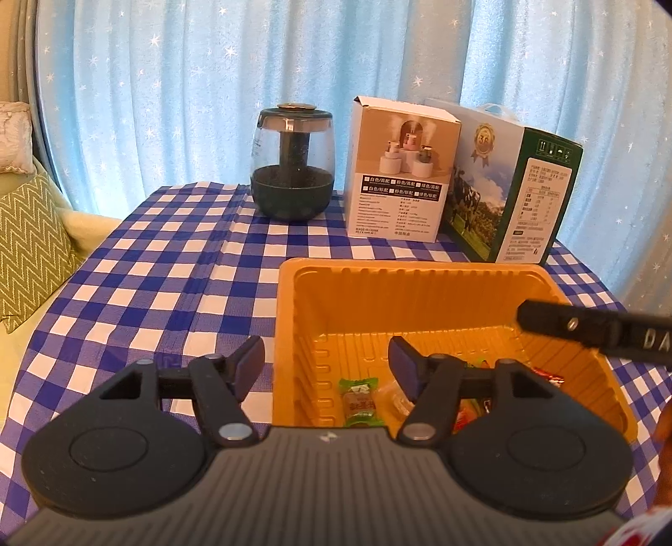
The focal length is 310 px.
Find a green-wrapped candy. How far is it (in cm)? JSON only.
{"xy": [359, 401], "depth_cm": 21.3}
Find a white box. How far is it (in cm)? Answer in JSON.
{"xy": [399, 172], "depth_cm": 39.1}
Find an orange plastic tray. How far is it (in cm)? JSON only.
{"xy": [412, 269], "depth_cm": 26.1}
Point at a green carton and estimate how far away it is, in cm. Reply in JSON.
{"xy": [513, 185], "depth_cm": 31.7}
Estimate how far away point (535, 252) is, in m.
0.38
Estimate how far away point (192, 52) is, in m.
0.59
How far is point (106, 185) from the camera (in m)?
0.86
